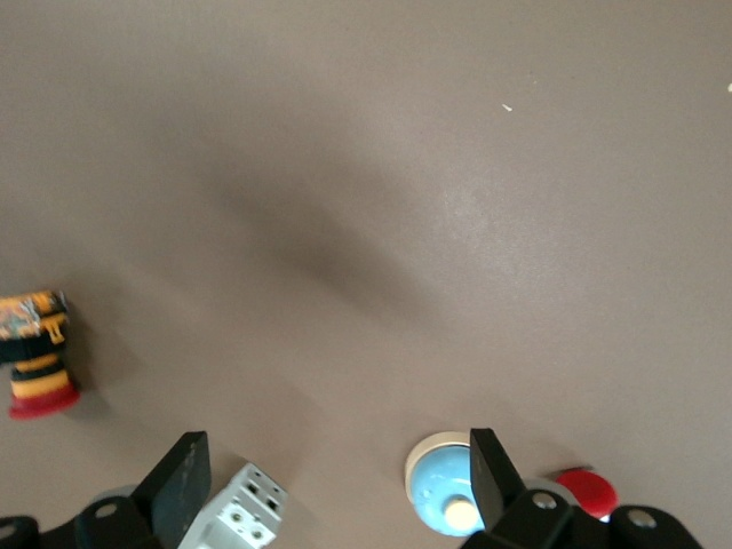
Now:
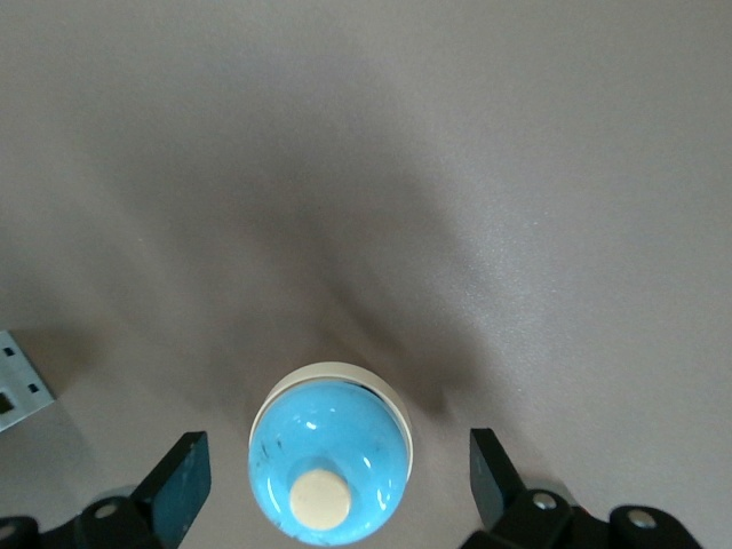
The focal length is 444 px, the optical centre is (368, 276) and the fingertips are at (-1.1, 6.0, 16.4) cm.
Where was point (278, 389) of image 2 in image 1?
[414, 458]
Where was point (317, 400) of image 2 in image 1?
[441, 462]
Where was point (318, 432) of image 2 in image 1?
[447, 480]
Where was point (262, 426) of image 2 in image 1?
[416, 482]
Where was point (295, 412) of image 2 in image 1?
[432, 472]
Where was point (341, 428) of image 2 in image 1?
[459, 474]
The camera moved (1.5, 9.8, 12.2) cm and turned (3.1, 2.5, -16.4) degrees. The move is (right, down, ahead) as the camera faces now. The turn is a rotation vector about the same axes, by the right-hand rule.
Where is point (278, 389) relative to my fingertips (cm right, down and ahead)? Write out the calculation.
In image 1: (414, 458)
Lens distortion: small
Corrected for the turn = (414, 458) rotated by (-3.1, -2.5, 16.4) degrees = (338, 489)
Shift in y = 489 − 389 = 100 px
Pixels from centre = 489 − 276 = 213 px
Depth = (focal length × move down − pixels from centre × move ahead) ÷ shift = (444 × 9.8 − 213 × 12.2) ÷ 100 = (4351.2 − 2598.6) ÷ 100 = 1752.6 ÷ 100 = 17.5 cm
Right of the camera = (x − centre x) × depth ÷ focal length = (278 − 368) × 17.5 ÷ 444 = -3.5 cm
Down from the camera = (y − centre y) × depth ÷ focal length = (389 − 276) × 17.5 ÷ 444 = 4.5 cm
From the fingertips = (right, down, depth) − fingertips = (-3.5, 4.5, 17.5) − (-1.1, 6.0, 16.4) = (-2.4, -1.5, 1.1) cm
Would the fingertips close on that exact spot? maybe
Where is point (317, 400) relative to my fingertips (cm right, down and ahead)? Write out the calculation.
In image 1: (441, 462)
Lens distortion: small
Corrected for the turn = (441, 462) rotated by (-3.1, -2.5, 16.4) degrees = (363, 501)
Shift in y = 501 − 400 = 101 px
Pixels from centre = 501 − 276 = 225 px
Depth = (focal length × move down − pixels from centre × move ahead) ÷ shift = (444 × 9.8 − 225 × 12.2) ÷ 101 = (4351.2 − 2745) ÷ 101 = 1606.2 ÷ 101 = 15.9 cm
Right of the camera = (x − centre x) × depth ÷ focal length = (317 − 368) × 15.9 ÷ 444 = -1.8 cm
Down from the camera = (y − centre y) × depth ÷ focal length = (400 − 276) × 15.9 ÷ 444 = 4.4 cm
From the fingertips = (right, down, depth) − fingertips = (-1.8, 4.4, 15.9) − (-1.1, 6.0, 16.4) = (-0.7, -1.6, -0.5) cm
Would the fingertips close on that exact spot? maybe
